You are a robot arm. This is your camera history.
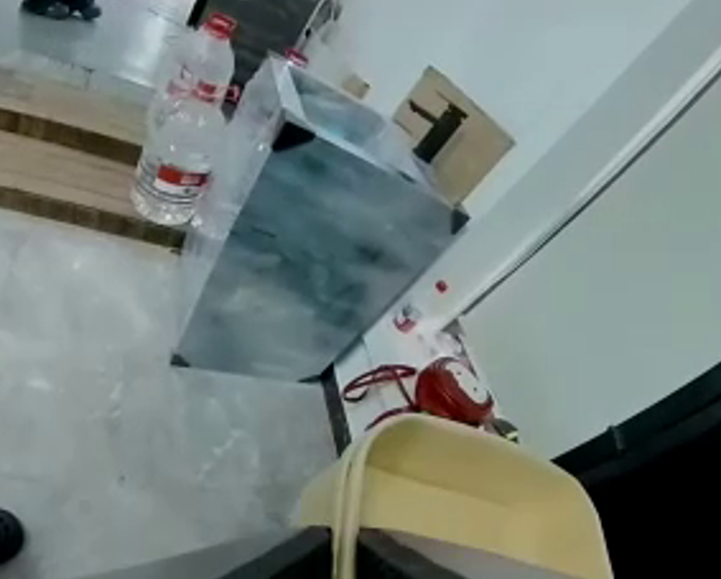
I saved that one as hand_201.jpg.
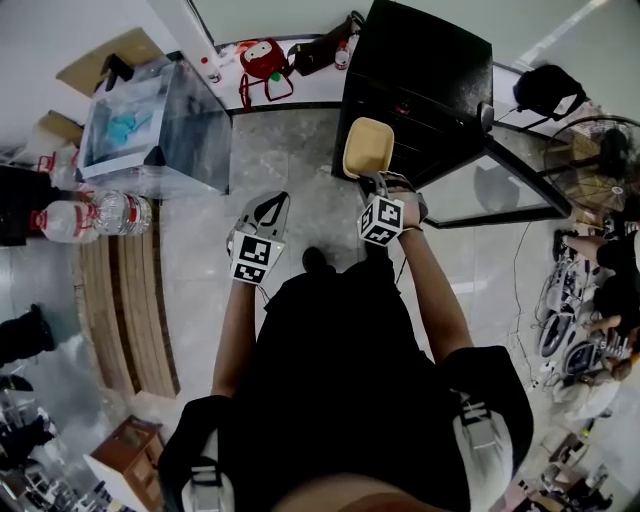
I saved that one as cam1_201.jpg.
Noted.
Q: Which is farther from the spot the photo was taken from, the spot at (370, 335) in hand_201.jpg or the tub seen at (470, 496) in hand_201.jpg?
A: the spot at (370, 335) in hand_201.jpg
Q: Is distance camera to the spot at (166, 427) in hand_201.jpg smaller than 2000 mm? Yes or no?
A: yes
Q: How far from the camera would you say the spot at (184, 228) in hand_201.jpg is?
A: approx. 1440 mm
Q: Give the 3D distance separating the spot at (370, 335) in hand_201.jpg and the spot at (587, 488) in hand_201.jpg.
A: approx. 1027 mm
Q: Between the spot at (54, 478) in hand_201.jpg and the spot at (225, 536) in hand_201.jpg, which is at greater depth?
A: the spot at (225, 536) in hand_201.jpg
